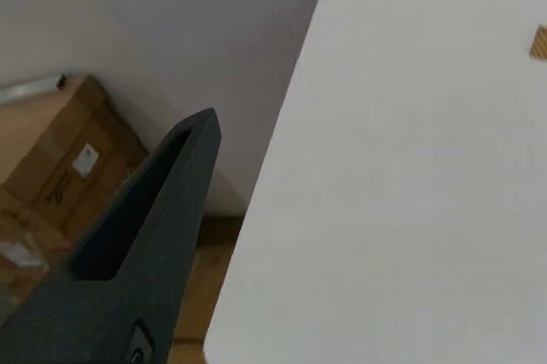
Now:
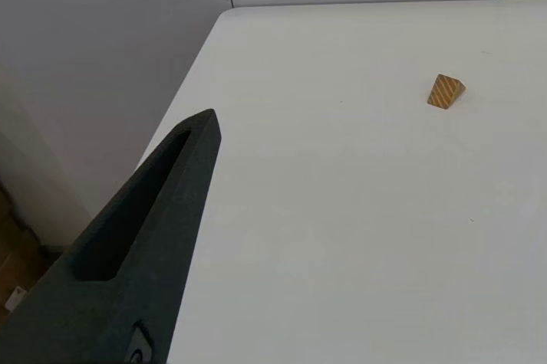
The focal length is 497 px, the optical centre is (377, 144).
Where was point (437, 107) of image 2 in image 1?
[539, 59]
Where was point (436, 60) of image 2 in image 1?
[536, 9]
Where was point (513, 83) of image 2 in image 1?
out of view
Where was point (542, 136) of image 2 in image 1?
out of view
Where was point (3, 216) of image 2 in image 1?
hidden
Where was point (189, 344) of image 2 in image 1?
[332, 294]
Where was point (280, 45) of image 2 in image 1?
[379, 16]
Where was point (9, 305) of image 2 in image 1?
hidden
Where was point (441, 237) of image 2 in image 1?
out of view
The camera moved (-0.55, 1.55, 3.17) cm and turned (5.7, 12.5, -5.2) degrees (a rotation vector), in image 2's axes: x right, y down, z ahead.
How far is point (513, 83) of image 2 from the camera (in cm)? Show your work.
Match in image 1: out of view, so can't triangulate
Estimated depth ≈ 56.8 cm
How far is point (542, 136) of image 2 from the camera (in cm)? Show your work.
Match in image 1: out of view, so can't triangulate
Estimated depth ≈ 49.6 cm
